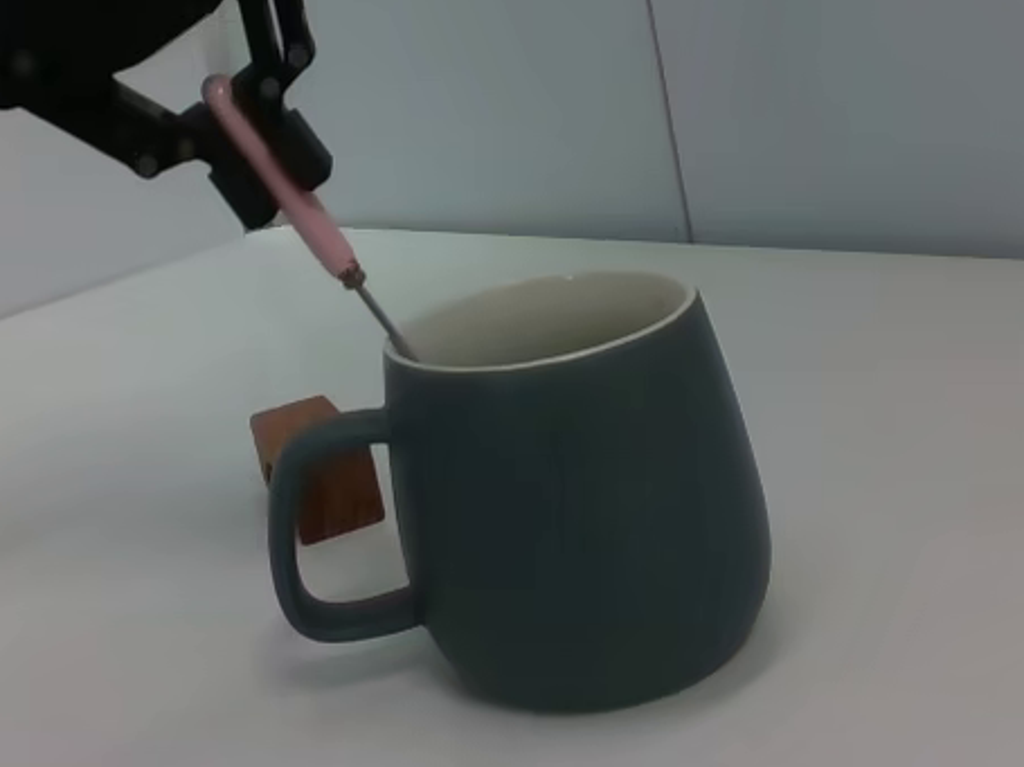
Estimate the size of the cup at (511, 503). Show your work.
Real span ≈ 12.0 cm
Opposite edges: (272, 544), (756, 463)
Apparent span = √((756 - 272)² + (544 - 463)²) = 491 px
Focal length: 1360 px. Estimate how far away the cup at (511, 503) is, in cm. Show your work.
Depth = focal length × real span / apparent span = 1360 × 12.0 / 491 = 33.2 cm
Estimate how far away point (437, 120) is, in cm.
85.8
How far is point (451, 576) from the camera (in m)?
0.328
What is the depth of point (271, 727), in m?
0.350
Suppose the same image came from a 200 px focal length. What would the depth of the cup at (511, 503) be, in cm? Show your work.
Depth = focal length × real span / apparent span = 200 × 12.0 / 491 = 4.9 cm
